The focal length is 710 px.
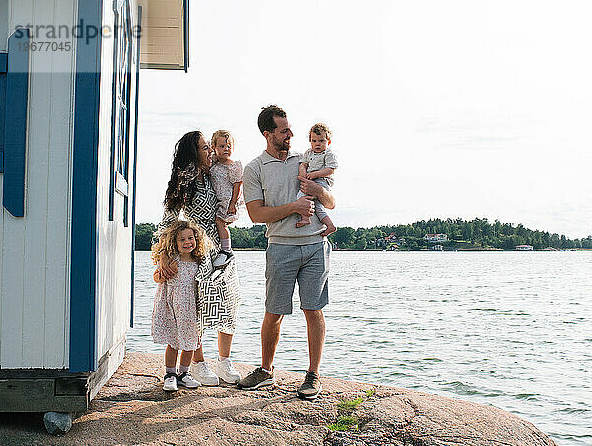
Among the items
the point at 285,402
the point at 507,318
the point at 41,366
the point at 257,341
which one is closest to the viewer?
the point at 41,366

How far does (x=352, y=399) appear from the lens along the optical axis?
513 cm

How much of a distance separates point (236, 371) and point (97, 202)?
7.23ft

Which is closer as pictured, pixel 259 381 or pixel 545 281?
pixel 259 381

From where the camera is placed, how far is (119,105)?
526 centimetres

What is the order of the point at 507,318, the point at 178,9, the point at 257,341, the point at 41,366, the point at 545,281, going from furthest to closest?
the point at 545,281
the point at 507,318
the point at 257,341
the point at 178,9
the point at 41,366

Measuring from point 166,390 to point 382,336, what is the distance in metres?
8.90

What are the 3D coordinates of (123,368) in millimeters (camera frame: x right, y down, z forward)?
(-1501, 1260, 6171)

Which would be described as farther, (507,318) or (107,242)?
(507,318)

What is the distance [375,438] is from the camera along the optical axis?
14.8ft

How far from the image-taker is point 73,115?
4218 mm

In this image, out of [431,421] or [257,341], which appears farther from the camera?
[257,341]

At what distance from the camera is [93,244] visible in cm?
421

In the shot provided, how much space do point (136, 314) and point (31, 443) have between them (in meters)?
11.8

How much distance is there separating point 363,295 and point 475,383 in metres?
14.8

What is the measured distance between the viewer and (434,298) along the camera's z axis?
23722mm

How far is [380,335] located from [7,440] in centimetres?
1038

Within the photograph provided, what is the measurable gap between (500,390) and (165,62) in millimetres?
5641

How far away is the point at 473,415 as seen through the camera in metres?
4.87

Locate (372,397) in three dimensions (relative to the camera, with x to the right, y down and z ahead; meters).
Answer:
(0.56, 1.29, 5.23)

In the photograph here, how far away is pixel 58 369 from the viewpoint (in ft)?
13.8

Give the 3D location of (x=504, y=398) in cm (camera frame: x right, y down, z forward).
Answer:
(245, 207, 836)

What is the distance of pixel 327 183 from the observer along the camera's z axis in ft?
18.1
